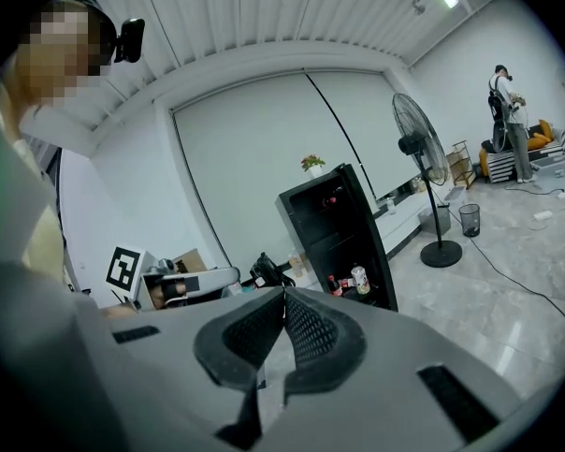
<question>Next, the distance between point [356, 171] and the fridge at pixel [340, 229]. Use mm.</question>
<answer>914 mm</answer>
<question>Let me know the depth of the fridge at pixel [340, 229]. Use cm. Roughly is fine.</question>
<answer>99 cm</answer>
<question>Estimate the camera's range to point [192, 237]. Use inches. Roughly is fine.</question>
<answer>42 in</answer>
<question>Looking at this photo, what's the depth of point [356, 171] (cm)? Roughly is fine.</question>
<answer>145 cm</answer>
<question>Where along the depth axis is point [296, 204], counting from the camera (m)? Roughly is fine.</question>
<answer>0.82 m</answer>
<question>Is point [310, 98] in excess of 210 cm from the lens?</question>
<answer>nope</answer>
